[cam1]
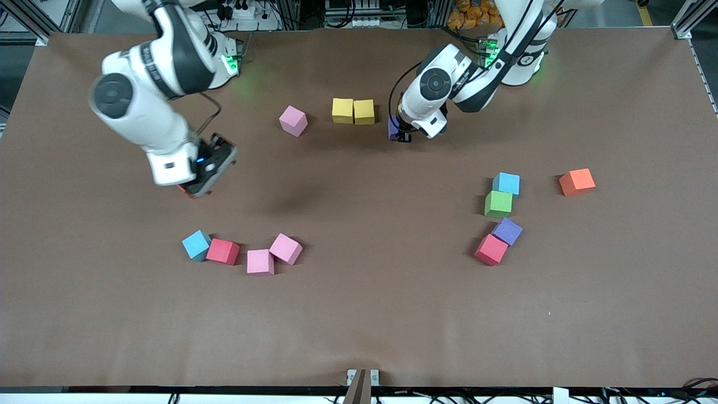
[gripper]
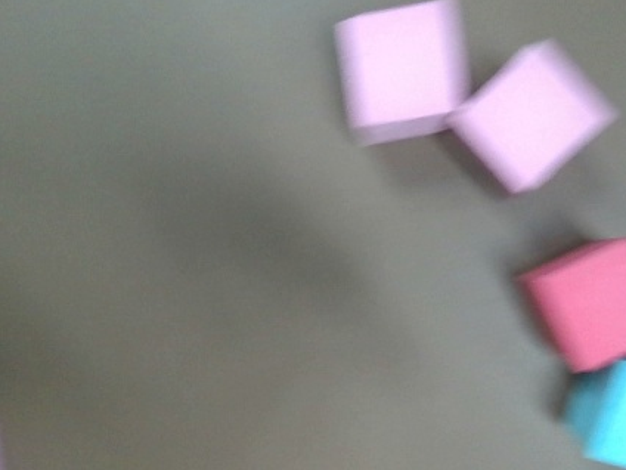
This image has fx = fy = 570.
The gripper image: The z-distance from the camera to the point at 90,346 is 42.2 cm.
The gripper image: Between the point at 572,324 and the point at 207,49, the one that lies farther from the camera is the point at 207,49.
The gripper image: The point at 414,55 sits 32.9 cm from the camera.
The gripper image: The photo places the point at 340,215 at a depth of 39.4 cm.
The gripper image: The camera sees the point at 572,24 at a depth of 37.1 cm.
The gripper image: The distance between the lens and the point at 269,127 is 40.4 cm.
